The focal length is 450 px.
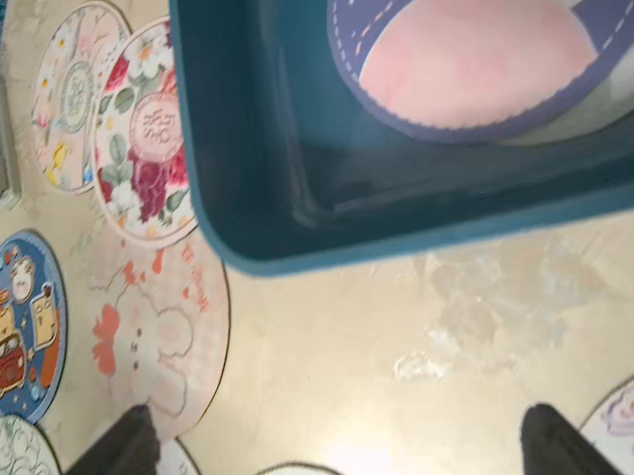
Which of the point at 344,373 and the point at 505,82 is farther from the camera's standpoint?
the point at 344,373

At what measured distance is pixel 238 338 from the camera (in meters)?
0.333

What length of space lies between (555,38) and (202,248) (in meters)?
0.267

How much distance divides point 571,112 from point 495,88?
3.7 centimetres

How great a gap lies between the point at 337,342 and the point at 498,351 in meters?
0.095

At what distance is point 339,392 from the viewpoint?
0.286 m

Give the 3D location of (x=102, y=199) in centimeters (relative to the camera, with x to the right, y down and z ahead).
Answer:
(-19.2, -3.4, 41.7)

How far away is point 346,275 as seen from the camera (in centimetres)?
28.3

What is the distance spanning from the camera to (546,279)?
22.0 centimetres

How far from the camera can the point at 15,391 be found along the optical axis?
50.0cm

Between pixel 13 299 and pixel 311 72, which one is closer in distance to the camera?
pixel 311 72

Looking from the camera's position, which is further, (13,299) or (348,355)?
(13,299)

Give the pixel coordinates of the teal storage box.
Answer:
[400,228]

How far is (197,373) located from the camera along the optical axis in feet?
1.158

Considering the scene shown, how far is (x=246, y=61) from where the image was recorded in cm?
29.2

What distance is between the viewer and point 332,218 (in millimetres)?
279

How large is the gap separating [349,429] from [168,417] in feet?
0.521

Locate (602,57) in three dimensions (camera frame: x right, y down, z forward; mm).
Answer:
(131, -77, 193)
